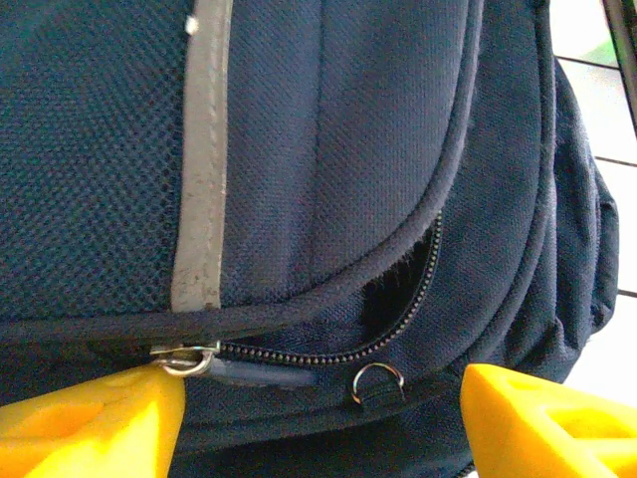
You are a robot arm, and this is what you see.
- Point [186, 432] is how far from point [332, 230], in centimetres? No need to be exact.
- 6 centimetres
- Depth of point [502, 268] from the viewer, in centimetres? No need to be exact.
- 12 centimetres
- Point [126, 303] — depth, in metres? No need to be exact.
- 0.07 metres
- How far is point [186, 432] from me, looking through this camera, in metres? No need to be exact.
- 0.09 metres
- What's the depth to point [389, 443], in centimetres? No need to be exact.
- 12 centimetres
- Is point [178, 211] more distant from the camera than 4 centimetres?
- yep
